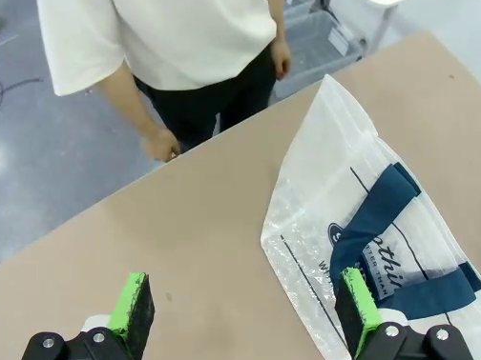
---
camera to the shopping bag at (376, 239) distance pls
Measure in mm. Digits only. 343
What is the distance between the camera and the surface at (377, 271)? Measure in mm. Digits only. 354
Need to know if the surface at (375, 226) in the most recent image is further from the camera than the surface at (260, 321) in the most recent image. no
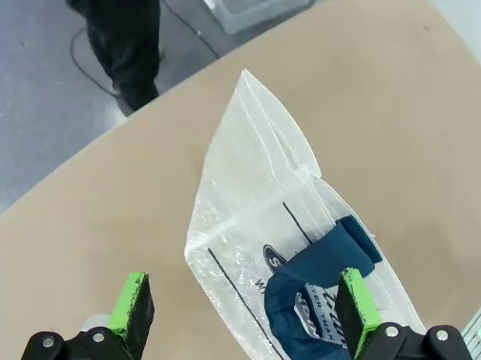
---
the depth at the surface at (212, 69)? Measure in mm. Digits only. 472
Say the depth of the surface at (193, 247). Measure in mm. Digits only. 428
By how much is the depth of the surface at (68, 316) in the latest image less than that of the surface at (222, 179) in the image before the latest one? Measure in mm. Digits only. 164
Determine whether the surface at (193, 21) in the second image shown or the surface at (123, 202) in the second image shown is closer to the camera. surface at (123, 202) in the second image shown
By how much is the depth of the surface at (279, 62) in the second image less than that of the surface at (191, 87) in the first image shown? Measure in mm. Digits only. 148
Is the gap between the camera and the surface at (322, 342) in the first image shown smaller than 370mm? no
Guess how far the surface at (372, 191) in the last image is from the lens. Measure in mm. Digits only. 471
